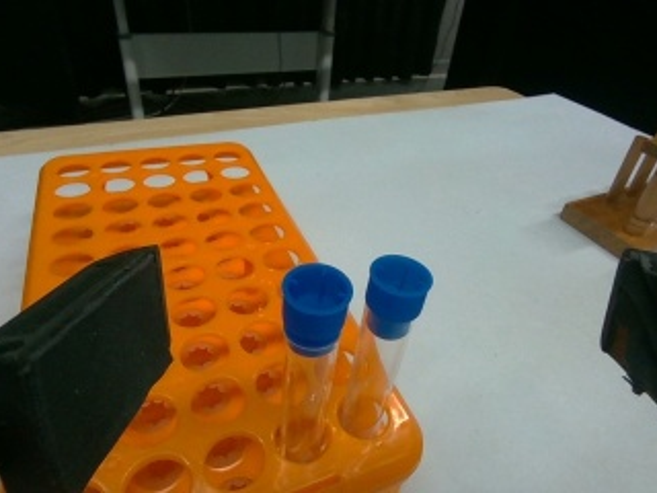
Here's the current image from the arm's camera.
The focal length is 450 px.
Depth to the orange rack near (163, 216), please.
The depth is 24.0 cm.
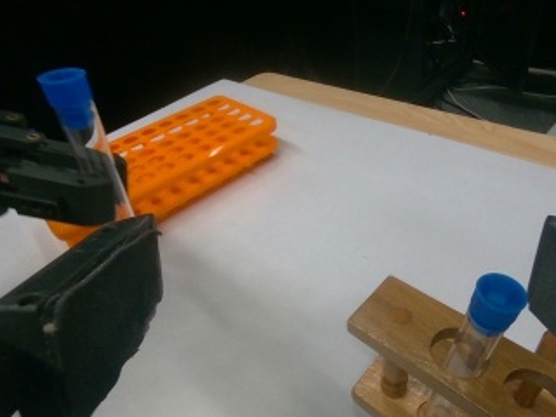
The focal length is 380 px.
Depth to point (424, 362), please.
The depth is 14.8 cm.
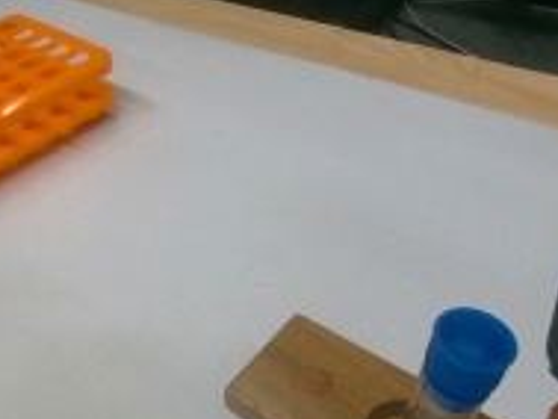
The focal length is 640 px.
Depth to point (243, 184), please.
The depth is 38.0 cm.
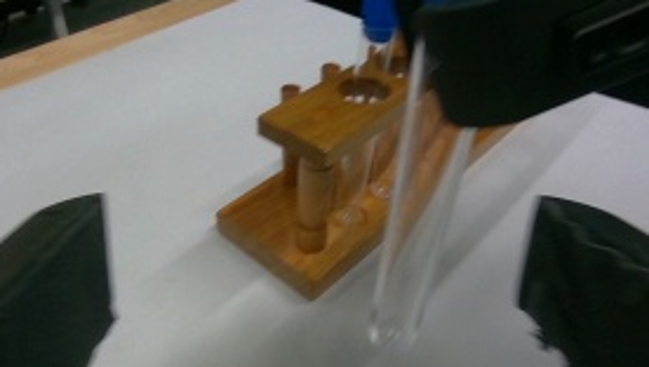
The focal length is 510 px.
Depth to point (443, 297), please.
The depth is 24.6 cm.
